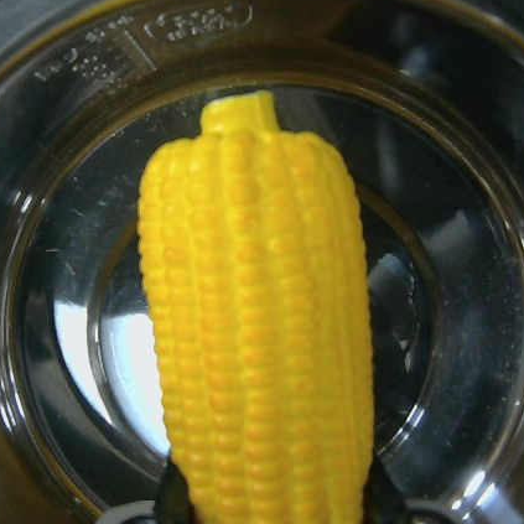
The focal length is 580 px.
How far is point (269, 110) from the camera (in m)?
0.137
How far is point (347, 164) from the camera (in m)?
0.209
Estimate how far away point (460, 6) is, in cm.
14.7
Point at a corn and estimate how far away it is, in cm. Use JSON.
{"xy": [255, 340], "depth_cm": 12.8}
